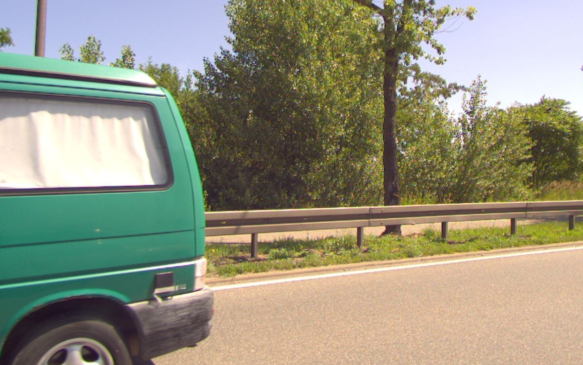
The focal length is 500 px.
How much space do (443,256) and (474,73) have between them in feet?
40.7

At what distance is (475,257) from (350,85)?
8418 mm

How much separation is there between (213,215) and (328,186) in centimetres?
1103

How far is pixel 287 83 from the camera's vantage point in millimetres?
12633

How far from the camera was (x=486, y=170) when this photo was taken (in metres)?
19.1

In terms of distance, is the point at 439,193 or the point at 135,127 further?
the point at 439,193

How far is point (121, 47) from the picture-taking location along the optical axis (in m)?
13.9

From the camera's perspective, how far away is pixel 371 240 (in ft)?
28.3

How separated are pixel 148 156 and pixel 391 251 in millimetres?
5576

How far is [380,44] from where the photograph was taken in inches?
347

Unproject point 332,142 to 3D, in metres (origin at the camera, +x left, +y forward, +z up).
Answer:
(-1.22, 14.80, 1.15)

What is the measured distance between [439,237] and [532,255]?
1519 mm

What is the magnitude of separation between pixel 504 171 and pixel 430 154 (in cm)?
607

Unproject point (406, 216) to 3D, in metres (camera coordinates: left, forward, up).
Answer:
(-1.91, 8.42, -0.54)

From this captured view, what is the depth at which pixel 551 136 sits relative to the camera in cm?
2758

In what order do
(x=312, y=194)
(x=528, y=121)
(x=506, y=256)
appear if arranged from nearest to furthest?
(x=506, y=256)
(x=312, y=194)
(x=528, y=121)

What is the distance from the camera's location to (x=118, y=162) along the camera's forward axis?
2812 mm

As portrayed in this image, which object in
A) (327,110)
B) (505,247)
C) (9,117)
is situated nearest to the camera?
(9,117)

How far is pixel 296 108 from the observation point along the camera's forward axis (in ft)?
46.0

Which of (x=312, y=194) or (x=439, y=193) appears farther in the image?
(x=439, y=193)

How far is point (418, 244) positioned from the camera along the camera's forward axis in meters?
8.40

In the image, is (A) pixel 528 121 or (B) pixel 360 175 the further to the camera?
(A) pixel 528 121

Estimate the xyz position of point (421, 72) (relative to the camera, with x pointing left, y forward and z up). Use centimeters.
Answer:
(-679, 2599, 551)
